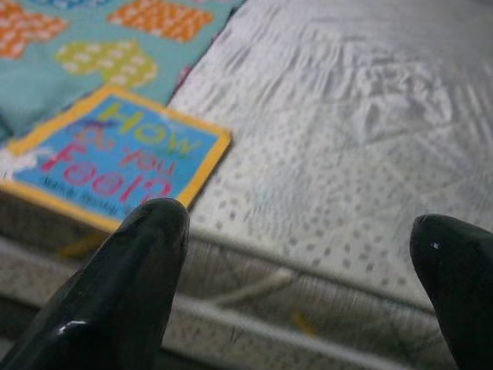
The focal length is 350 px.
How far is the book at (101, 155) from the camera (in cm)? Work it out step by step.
Real span ≈ 16.8 cm
Edges: (33, 129), (198, 192)
Apparent span = sqrt((198 - 33)^2 + (192 - 129)^2) = 177 px
Depth = focal length * real span / apparent span = 350 * 16.8 / 177 = 33.2 cm
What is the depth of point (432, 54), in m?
0.753
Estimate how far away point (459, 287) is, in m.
0.077
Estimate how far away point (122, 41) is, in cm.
49.8
